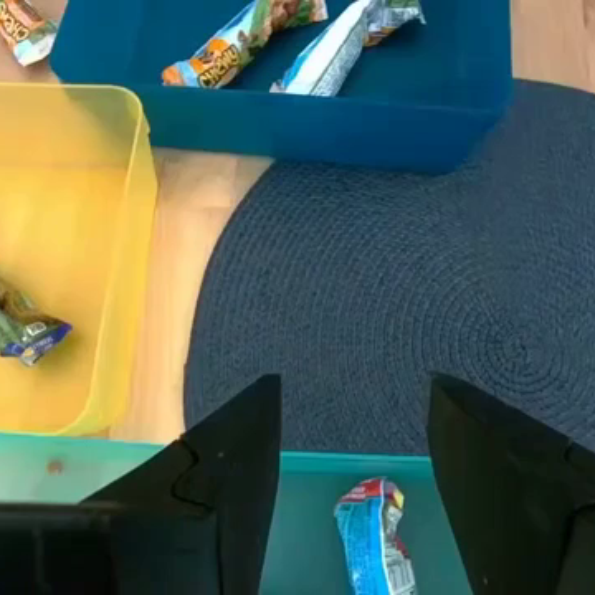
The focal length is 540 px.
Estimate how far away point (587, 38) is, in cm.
38.1
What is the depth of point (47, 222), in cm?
33.7
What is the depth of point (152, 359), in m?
0.31
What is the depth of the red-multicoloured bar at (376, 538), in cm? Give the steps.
True size ≈ 2.7 cm
Edge pixels: (341, 543), (398, 535)
Size in pixels = √((398 - 341)² + (543 - 535)²) = 58 px
Distance from the camera = focal length · true size / size in pixels = 540 · 2.7 / 58 = 25.1 cm
